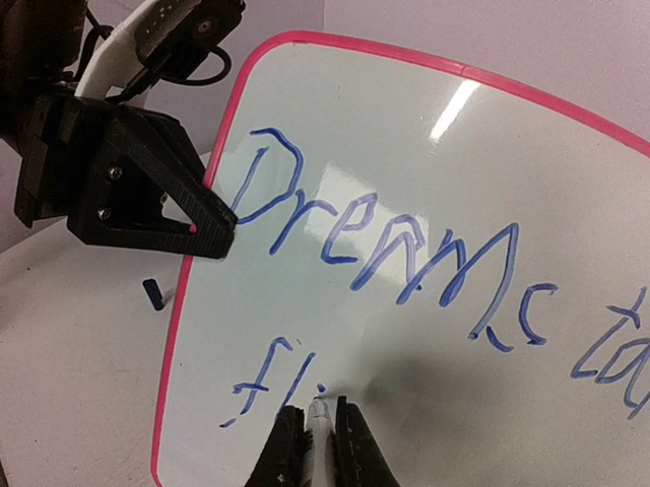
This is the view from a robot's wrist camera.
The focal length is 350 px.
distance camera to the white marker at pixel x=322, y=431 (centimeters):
8.1
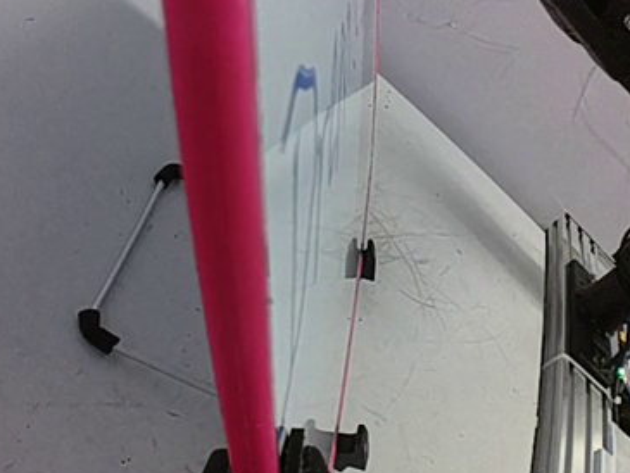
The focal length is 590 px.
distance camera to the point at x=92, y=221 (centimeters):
34.5
